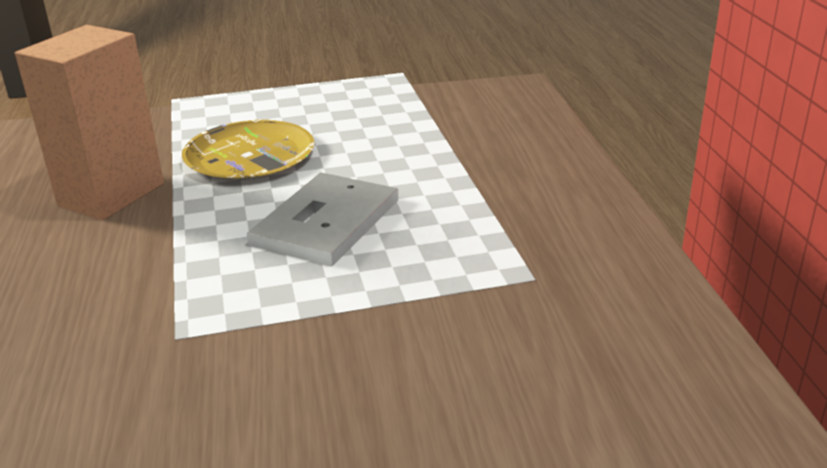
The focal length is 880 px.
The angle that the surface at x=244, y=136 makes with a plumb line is 88°.
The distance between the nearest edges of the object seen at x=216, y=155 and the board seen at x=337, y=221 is 35 mm.
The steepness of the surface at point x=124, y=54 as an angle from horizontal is 90°.
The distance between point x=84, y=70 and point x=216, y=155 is 185 mm.
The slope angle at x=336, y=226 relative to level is 0°.
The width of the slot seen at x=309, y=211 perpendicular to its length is 14 mm.
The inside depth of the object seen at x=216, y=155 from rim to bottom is 8 mm.
